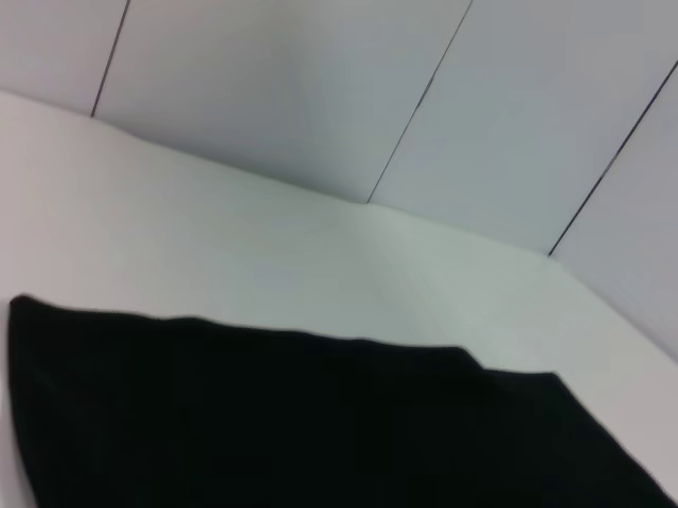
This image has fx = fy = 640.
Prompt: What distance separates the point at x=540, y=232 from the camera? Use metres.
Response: 1.075 m

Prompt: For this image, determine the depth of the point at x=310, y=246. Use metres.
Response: 0.702 m

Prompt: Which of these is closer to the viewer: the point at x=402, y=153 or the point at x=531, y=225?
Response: the point at x=402, y=153

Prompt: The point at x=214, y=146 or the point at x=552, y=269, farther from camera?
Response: the point at x=552, y=269

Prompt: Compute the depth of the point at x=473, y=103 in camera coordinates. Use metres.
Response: 0.891 m

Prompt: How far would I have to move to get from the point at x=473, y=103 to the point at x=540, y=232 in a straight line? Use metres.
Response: 0.294 m

